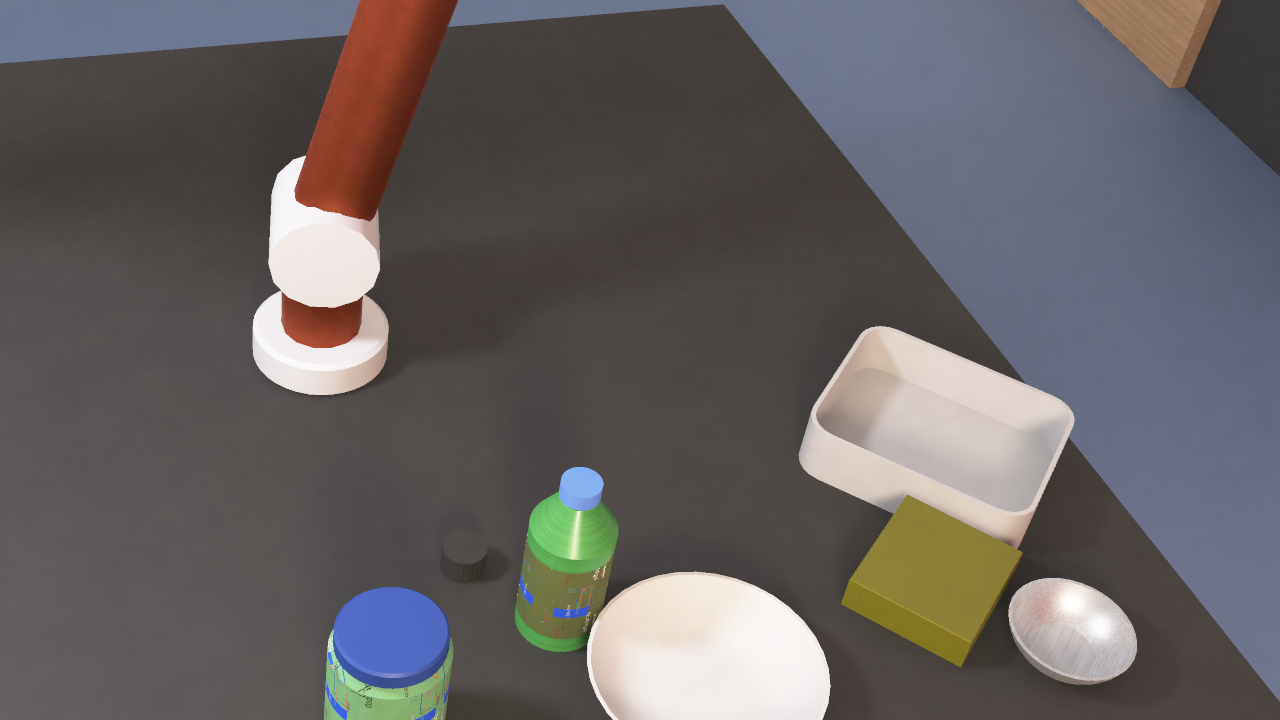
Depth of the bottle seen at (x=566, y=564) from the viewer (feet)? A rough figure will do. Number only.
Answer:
4
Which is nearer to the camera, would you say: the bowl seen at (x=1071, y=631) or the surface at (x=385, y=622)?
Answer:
surface at (x=385, y=622)
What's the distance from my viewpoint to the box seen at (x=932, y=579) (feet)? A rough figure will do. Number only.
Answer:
4
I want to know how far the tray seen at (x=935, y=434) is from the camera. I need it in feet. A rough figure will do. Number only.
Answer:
5
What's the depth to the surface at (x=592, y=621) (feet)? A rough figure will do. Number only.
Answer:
4
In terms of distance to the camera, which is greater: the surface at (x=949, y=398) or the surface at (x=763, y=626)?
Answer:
surface at (x=949, y=398)
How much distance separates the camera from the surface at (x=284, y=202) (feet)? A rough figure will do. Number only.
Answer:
4
